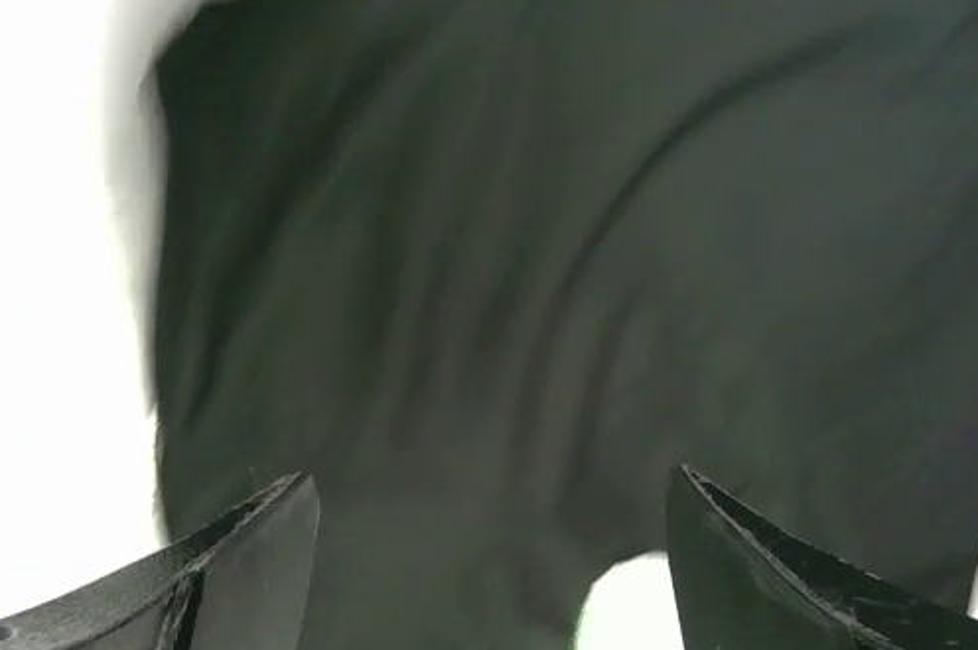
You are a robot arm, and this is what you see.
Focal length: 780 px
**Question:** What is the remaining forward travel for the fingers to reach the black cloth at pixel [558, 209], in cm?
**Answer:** 11.1

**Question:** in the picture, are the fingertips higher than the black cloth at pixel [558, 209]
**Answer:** no

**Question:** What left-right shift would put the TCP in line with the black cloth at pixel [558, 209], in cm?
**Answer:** 2.1 right

